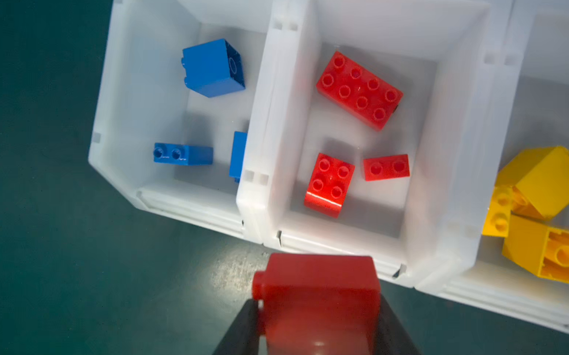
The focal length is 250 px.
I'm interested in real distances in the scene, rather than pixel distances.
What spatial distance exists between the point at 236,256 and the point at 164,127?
0.128 meters

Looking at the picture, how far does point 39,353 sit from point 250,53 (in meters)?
0.381

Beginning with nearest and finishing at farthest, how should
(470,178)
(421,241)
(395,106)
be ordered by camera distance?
(470,178) → (421,241) → (395,106)

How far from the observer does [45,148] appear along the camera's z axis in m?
0.290

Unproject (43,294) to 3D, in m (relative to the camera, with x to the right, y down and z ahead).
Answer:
(-0.260, 0.119, 0.299)

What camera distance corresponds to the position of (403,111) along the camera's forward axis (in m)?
0.202

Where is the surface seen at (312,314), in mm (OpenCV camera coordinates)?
(10, 43, 82)

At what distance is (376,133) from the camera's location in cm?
20.8

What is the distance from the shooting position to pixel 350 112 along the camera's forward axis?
0.668 feet

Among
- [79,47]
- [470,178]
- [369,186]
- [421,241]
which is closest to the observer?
[470,178]

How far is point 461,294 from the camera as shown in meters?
0.166

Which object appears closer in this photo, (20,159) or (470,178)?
(470,178)

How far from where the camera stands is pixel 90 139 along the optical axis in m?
0.277

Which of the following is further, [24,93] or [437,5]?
[24,93]

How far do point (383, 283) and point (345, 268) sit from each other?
0.518ft

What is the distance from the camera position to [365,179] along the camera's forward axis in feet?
0.630

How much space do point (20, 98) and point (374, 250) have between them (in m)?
0.392

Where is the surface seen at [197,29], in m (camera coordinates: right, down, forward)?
(-0.078, -0.128, 0.234)

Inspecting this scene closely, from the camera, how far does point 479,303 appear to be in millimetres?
167

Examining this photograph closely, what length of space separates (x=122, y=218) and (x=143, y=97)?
0.137m

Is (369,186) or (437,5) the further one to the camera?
(369,186)

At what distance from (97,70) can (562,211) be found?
0.443 metres

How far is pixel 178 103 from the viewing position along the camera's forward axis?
236mm
